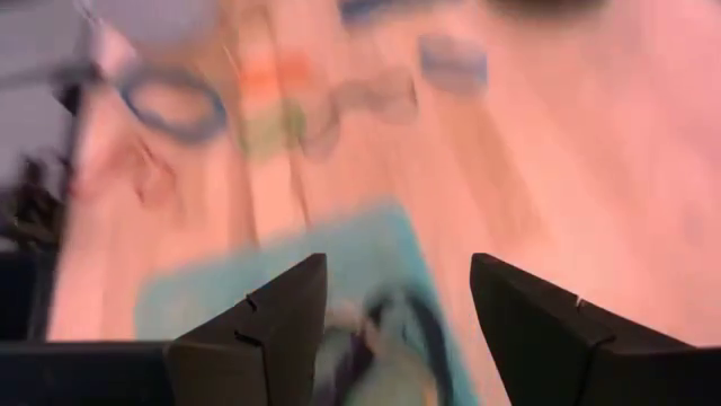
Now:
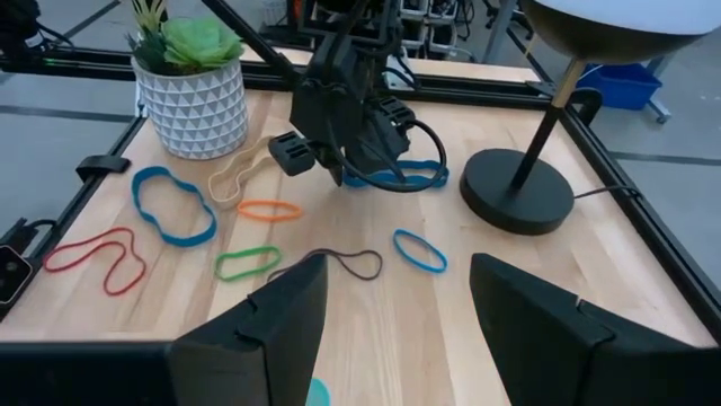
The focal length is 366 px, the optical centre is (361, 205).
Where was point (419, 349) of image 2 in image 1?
[484, 153]
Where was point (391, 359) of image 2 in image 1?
[458, 172]
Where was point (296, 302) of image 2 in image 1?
on the gripper
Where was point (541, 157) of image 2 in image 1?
out of view
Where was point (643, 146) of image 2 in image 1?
out of view
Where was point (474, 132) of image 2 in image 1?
out of view
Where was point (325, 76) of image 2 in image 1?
moved
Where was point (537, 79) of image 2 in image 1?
out of view
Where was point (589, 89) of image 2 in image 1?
out of view
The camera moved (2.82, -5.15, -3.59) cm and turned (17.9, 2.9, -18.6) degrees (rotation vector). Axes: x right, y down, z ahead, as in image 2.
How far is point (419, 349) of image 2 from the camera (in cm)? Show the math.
In image 1: (484, 153)
Lens distortion: small
Corrected for the turn = (484, 153) rotated by (-17.9, -2.9, 18.6) degrees = (458, 306)
Disparity in y = 306 - 349 = -43 px
Pixels from centre = 306 - 205 = 101 px
Depth = (focal length × move down - pixels from centre × move ahead) / disparity = (366 × (-5.15) - 101 × (-3.59)) / (-43) = (-1884.9 - (-362.59)) / (-43) = -1522.31 / (-43) = 35.4 cm
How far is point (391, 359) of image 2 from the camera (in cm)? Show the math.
In image 1: (458, 172)
Lens distortion: small
Corrected for the turn = (458, 172) rotated by (-17.9, -2.9, 18.6) degrees = (428, 316)
Disparity in y = 316 - 359 = -43 px
Pixels from centre = 316 - 205 = 111 px
Depth = (focal length × move down - pixels from centre × move ahead) / disparity = (366 × (-5.15) - 111 × (-3.59)) / (-43) = (-1884.9 - (-398.49)) / (-43) = -1486.41 / (-43) = 34.6 cm
